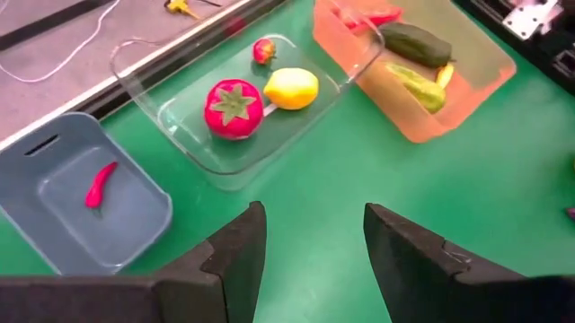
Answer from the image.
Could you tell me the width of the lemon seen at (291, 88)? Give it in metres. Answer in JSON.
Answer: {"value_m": 0.070}
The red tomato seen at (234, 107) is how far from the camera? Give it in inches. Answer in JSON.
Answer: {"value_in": 12.0}
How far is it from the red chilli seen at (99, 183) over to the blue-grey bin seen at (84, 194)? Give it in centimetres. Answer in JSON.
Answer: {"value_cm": 2.0}
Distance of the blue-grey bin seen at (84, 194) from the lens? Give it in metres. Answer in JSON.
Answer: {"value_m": 0.307}
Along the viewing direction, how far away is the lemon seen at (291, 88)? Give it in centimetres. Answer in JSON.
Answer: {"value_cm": 35.1}
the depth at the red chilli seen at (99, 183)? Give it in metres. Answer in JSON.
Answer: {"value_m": 0.307}
